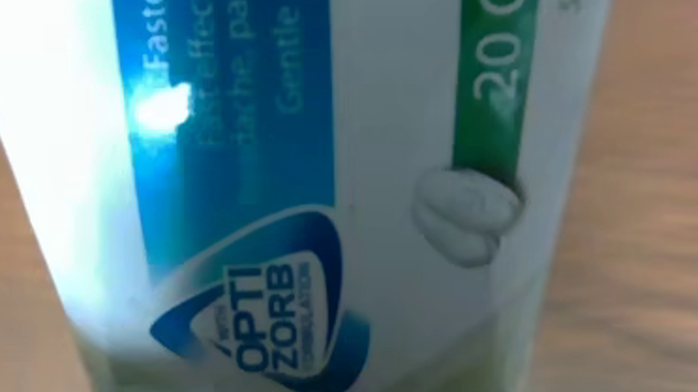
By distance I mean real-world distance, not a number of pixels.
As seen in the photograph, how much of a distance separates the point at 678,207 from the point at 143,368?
9.20 inches

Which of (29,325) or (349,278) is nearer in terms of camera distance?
(349,278)

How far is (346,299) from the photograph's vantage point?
6.3cm

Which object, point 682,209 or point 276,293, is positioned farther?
point 682,209

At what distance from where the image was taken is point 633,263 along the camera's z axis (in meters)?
0.244

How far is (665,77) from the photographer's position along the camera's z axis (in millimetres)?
243

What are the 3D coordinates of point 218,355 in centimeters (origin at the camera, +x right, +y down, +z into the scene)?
(-1.4, 1.7, 6.3)

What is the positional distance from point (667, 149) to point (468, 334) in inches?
8.26

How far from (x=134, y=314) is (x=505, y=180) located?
0.132 feet

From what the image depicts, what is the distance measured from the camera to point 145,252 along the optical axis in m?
0.060

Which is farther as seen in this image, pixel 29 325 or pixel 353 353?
pixel 29 325

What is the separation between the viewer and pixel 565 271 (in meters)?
0.244

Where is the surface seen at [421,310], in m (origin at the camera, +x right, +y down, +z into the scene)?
(0.007, 0.012, 0.066)

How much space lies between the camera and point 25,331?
0.814 ft

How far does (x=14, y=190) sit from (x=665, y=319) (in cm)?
26.8

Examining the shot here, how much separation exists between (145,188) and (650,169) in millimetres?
230

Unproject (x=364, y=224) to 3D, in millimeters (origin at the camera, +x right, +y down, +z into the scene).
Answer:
(1, 3, 61)

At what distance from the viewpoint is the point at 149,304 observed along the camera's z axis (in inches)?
2.41

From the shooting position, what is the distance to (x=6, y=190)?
9.74 inches

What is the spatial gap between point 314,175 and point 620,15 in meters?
0.224

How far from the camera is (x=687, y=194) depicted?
9.58 inches
